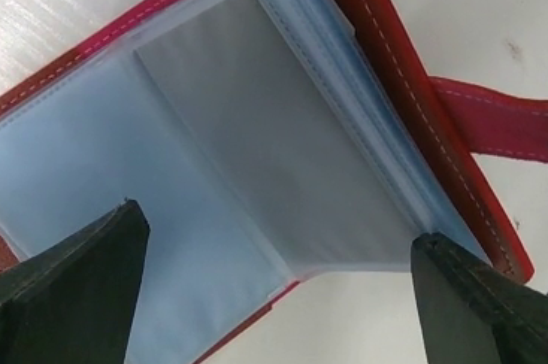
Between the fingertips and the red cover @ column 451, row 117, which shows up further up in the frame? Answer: the red cover @ column 451, row 117
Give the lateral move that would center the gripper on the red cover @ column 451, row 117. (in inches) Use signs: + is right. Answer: +1.5
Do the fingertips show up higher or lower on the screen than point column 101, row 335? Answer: higher
